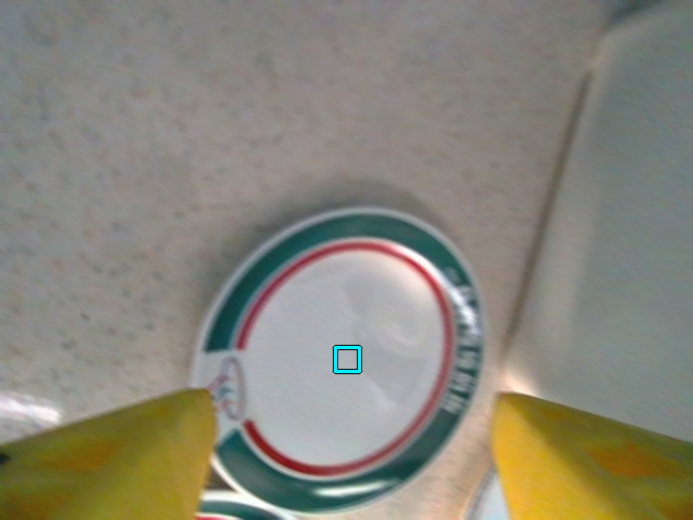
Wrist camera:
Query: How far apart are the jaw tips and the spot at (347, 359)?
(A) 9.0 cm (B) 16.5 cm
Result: (B)
